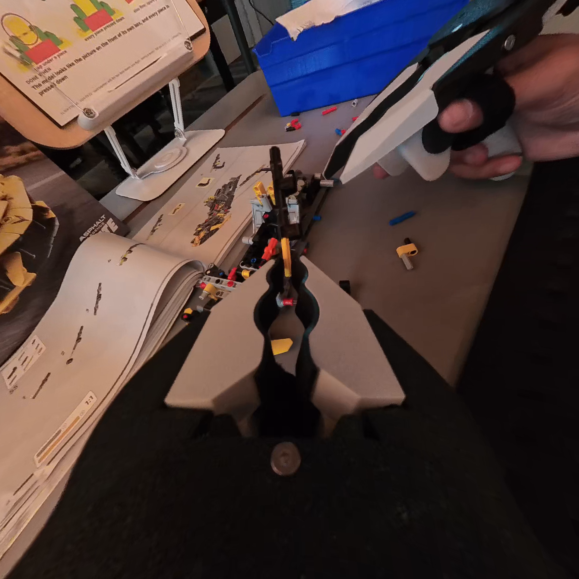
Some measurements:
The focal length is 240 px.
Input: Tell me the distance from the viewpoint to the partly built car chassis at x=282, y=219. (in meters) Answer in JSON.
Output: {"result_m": 0.151}
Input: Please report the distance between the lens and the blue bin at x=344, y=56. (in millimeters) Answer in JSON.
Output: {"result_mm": 355}
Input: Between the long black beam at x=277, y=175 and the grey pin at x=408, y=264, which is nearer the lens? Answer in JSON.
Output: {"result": "long black beam"}
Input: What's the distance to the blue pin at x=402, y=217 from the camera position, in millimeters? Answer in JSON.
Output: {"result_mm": 229}
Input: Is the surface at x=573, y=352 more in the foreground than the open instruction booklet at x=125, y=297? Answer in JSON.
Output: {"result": true}
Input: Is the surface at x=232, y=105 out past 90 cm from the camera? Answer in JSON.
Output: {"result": false}
